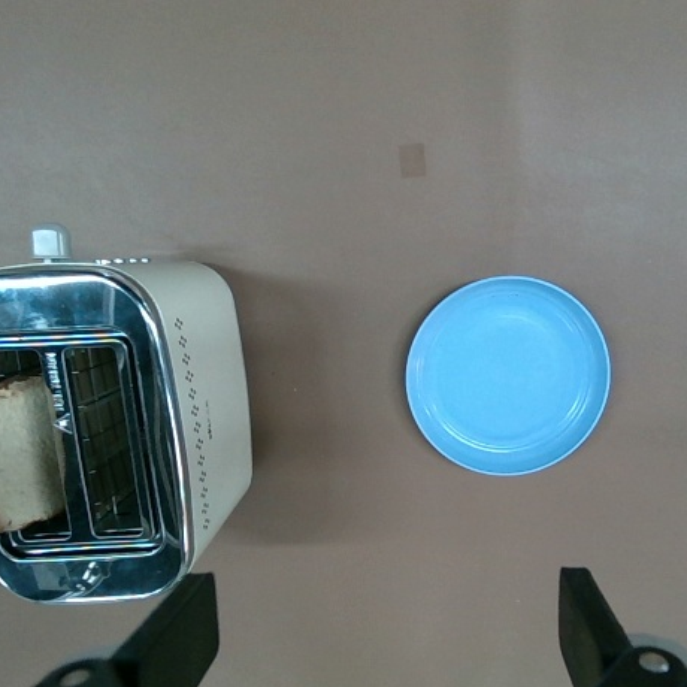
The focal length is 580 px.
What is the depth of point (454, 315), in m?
0.559
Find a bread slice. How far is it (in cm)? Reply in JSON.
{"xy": [3, 441], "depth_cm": 37.8}
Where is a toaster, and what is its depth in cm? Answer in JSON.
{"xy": [133, 342], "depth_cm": 38.7}
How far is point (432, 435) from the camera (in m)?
0.573
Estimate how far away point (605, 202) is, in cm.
55.2
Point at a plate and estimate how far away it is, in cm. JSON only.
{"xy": [508, 359], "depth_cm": 57.4}
